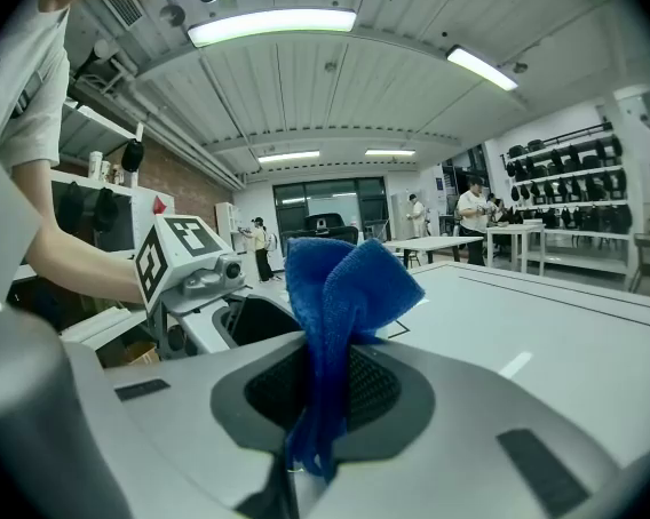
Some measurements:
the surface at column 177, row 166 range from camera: 1.947 m
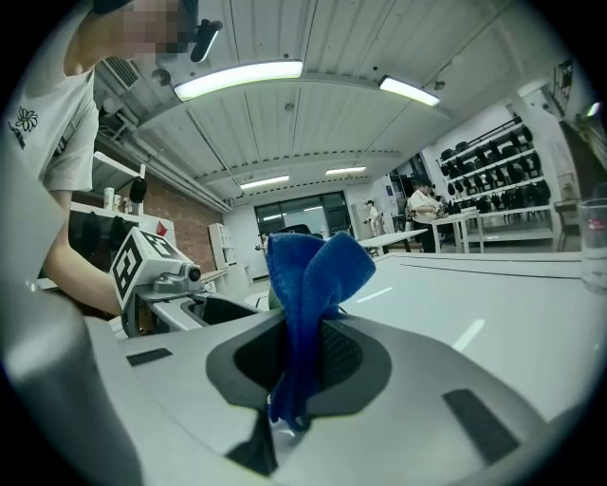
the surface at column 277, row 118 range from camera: 1.789 m
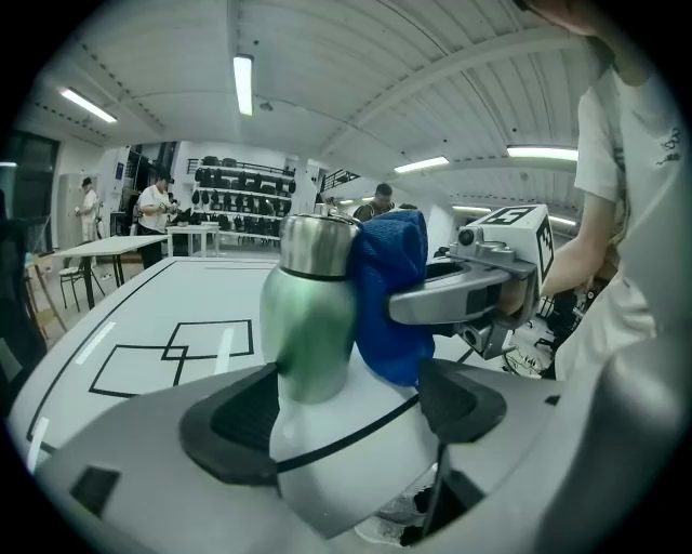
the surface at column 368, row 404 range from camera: 0.115 m
